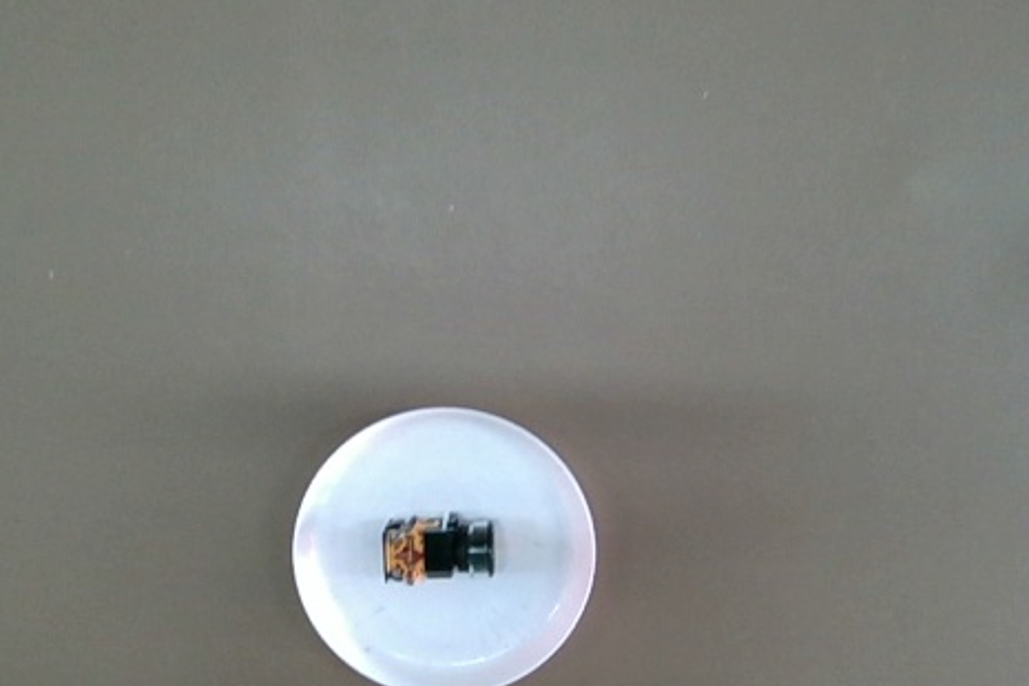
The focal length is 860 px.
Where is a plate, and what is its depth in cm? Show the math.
Position in the image: (461, 636)
Opposite edges: (293, 552), (594, 552)
Apparent size = 594 − 293 = 301 px
True size ≈ 18.4 cm
Depth = focal length × true size / apparent size = 860 × 18.4 / 301 = 52.6 cm
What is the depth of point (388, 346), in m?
0.515
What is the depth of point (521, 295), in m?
0.511
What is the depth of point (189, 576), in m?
0.540
